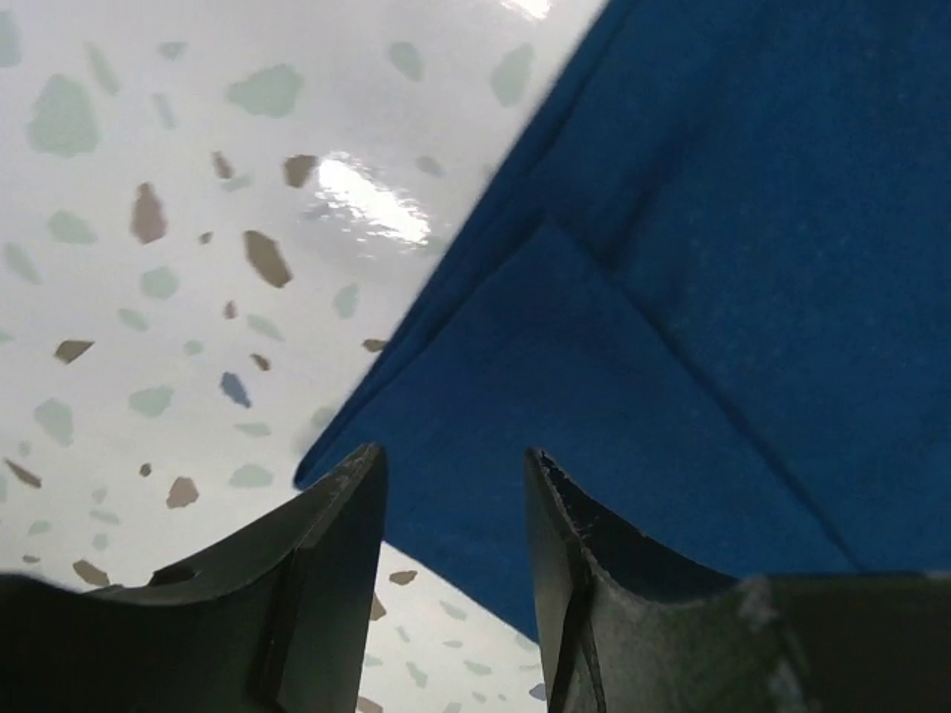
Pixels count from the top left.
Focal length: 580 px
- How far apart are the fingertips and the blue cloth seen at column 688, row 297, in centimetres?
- Around 9.4 centimetres.
